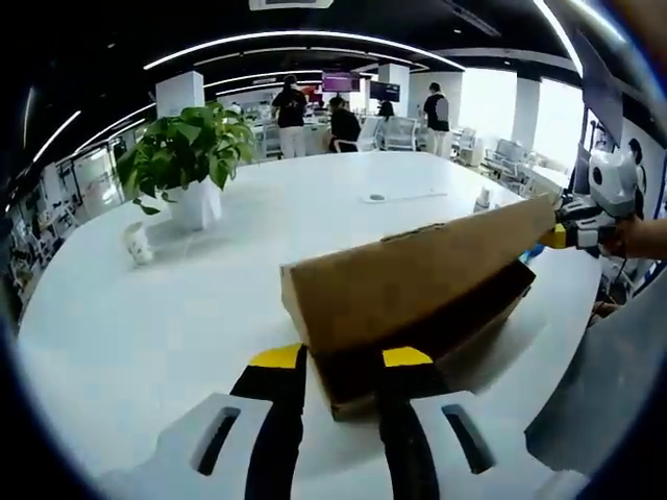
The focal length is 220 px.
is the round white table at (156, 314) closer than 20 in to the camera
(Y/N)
Y
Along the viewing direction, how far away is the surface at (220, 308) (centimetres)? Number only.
28.4
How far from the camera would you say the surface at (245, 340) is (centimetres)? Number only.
24.6
